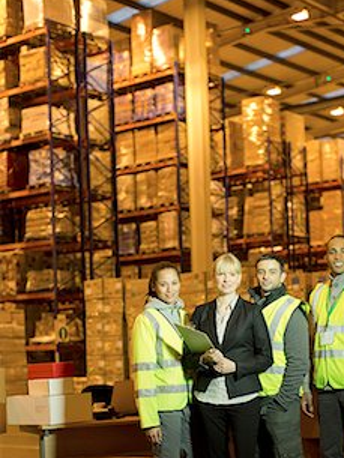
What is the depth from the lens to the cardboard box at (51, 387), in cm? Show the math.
Opposite edges: (27, 388), (74, 385)
Real size across the line of sight ≈ 32.4 cm
Size in the image = sqrt((74 - 27)^2 + (388 - 385)^2) = 47 px
Focal length ≈ 930 px
Distance = focal length * real size / size in the image = 930 * 32.4 / 47 = 641.1 cm
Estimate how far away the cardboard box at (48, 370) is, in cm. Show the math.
Opposite edges: (27, 371), (74, 369)
Real size across the line of sight ≈ 33.0 cm
Size in the image = sqrt((74 - 27)^2 + (371 - 369)^2) = 47 px
Distance = focal length * real size / size in the image = 930 * 33.0 / 47 = 653.0 cm
